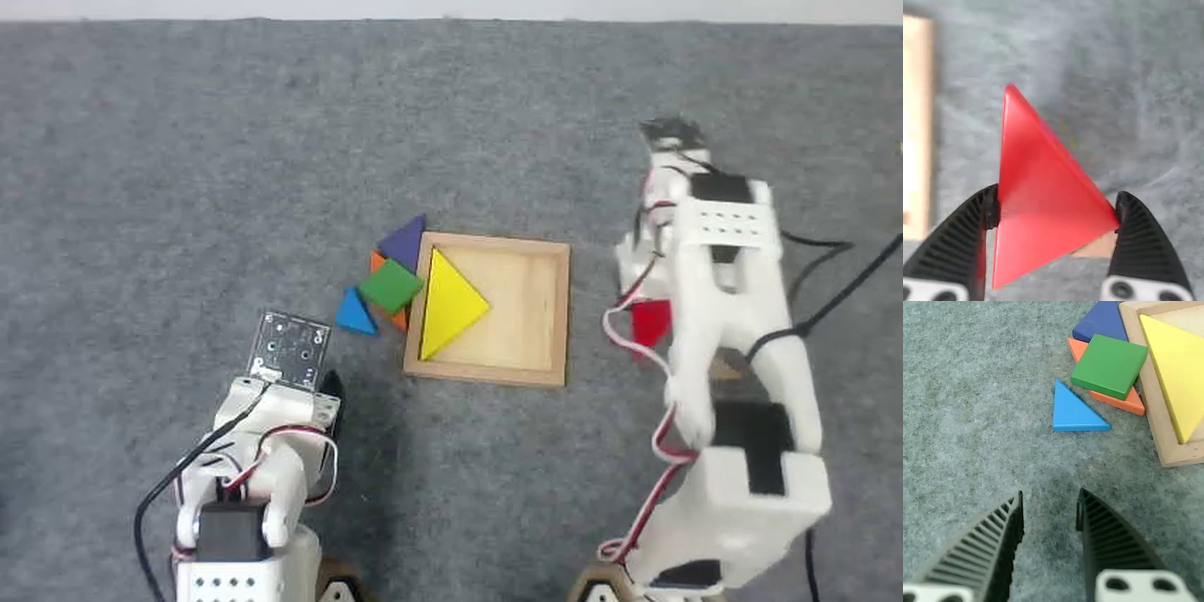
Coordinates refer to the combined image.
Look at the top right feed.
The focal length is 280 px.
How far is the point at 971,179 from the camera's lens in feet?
0.53

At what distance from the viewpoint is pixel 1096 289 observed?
0.19m

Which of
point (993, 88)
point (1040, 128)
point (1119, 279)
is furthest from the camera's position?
point (993, 88)

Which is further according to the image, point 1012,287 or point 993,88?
point 1012,287

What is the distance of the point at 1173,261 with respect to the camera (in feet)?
0.28

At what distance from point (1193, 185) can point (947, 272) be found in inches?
5.47

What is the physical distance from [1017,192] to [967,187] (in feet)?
0.20

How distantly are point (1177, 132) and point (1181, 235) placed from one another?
0.07 metres

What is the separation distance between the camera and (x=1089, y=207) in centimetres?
11.2

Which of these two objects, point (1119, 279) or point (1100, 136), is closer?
point (1119, 279)

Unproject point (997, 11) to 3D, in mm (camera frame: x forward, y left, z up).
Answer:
(131, 26, 64)

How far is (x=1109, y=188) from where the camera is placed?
6.47 inches

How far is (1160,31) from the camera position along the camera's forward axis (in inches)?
5.34

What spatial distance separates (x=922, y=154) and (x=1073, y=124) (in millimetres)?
81

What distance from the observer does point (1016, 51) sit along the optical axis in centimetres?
13.7

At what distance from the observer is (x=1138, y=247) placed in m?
0.09

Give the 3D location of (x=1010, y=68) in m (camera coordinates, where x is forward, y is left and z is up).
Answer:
(0.140, 0.021, 0.041)
